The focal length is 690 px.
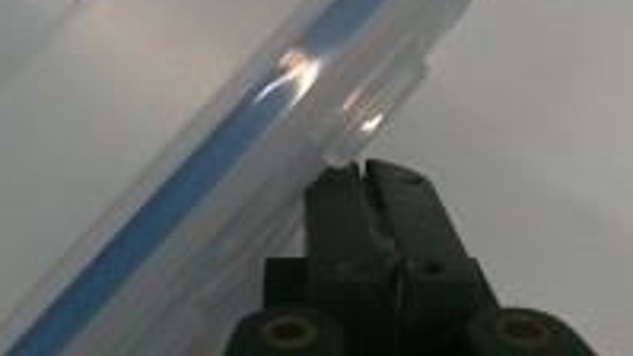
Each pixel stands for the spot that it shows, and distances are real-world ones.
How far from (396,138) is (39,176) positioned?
7.6 cm

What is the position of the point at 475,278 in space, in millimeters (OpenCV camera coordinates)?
(18, 12, 80)

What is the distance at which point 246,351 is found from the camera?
0.226 feet

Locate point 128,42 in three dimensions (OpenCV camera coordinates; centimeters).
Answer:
(-4.1, -2.9, 15.0)

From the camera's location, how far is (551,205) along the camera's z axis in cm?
14.9

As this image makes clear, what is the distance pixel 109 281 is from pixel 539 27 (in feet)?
0.379

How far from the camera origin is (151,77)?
147 millimetres

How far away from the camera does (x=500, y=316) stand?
7.5 cm

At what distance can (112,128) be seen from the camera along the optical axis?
146 mm

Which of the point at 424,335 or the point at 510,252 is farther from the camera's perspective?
the point at 510,252

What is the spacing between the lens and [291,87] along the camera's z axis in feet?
0.298

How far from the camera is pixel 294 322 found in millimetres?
74

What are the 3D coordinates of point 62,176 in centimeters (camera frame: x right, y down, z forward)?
(-5.3, 0.0, 14.4)

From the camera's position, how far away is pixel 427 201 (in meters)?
0.101

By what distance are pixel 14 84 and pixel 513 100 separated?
10.8 centimetres

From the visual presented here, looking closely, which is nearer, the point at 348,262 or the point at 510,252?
the point at 348,262

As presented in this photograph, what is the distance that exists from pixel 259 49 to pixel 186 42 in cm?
1.6

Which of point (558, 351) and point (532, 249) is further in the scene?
point (532, 249)

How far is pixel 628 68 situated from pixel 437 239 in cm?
9.2

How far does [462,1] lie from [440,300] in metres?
0.094

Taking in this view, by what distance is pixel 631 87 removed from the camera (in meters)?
0.154
